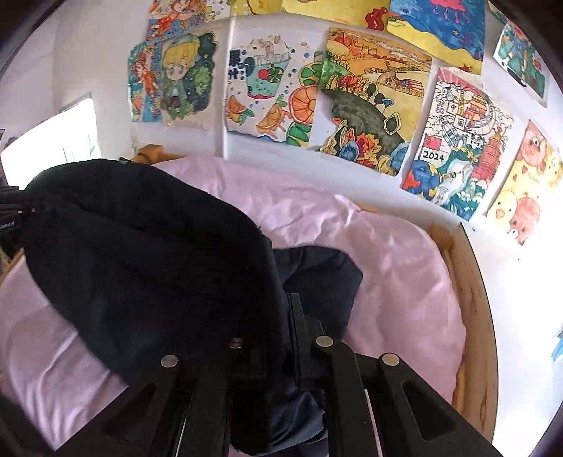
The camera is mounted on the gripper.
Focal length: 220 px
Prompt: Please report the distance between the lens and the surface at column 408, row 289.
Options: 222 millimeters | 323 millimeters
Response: 323 millimeters

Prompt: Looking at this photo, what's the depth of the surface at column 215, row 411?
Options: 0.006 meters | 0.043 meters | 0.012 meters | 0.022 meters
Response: 0.043 meters

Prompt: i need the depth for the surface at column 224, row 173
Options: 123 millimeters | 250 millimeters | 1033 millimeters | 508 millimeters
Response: 508 millimeters

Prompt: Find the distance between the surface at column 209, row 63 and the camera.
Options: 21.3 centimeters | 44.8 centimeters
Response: 44.8 centimeters

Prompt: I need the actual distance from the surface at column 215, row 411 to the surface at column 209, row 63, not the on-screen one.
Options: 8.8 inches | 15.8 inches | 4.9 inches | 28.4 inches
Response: 28.4 inches

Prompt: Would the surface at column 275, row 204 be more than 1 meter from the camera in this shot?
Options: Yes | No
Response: No

